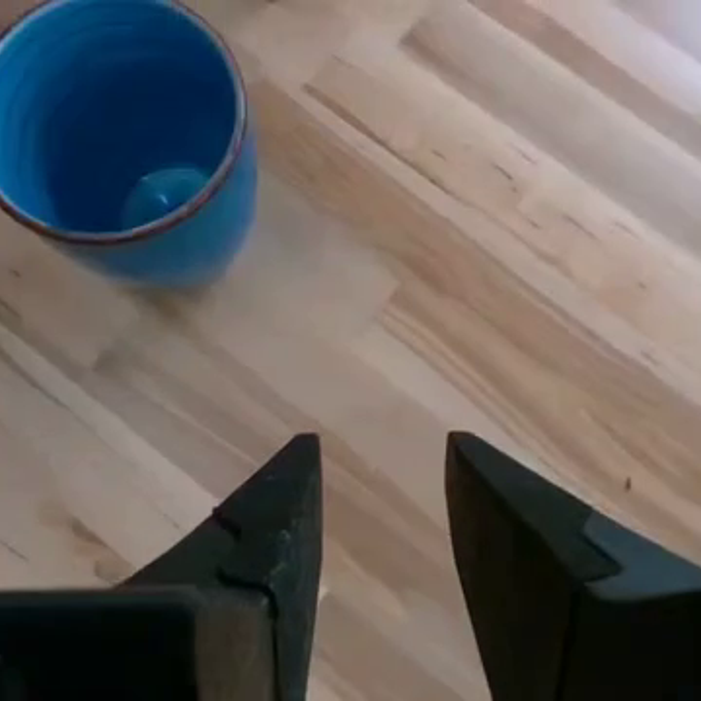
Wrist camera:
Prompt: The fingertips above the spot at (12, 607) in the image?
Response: Yes.

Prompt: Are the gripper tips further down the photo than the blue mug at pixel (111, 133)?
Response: Yes.

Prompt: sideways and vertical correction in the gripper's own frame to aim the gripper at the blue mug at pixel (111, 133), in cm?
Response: Left: 9.9 centimetres; up: 4.9 centimetres.

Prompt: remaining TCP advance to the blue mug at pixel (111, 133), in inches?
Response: Approx. 6.8 inches.

